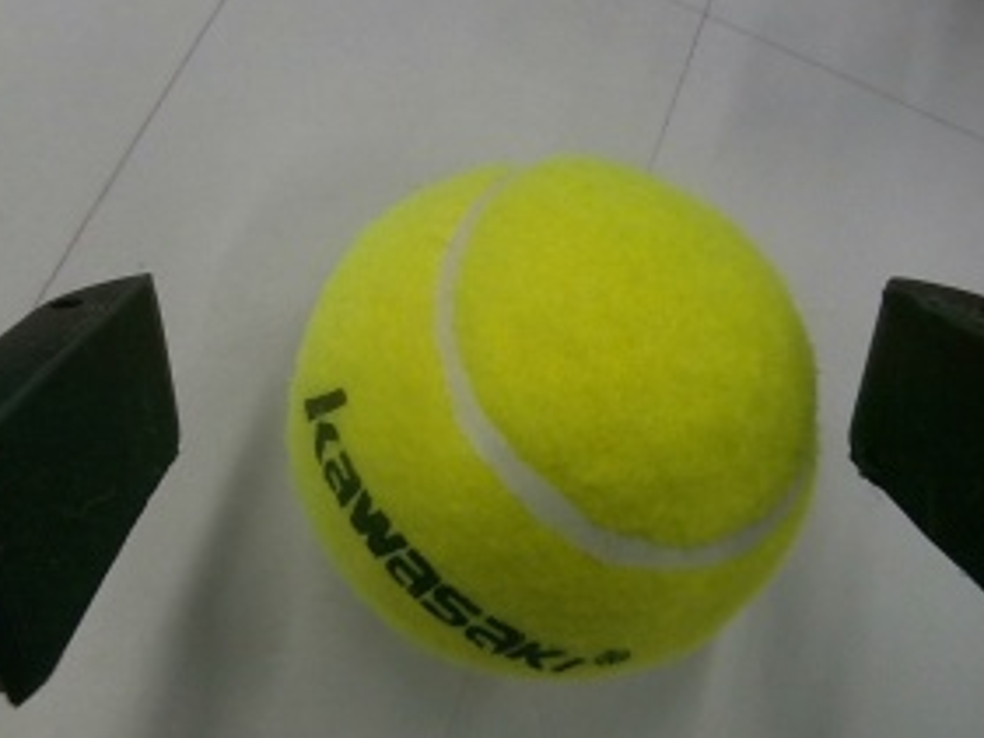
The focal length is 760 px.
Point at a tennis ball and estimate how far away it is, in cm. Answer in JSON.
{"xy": [551, 424], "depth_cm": 7.3}
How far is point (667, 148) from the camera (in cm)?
16.1
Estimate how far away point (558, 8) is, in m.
0.17
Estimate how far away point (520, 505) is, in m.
0.07
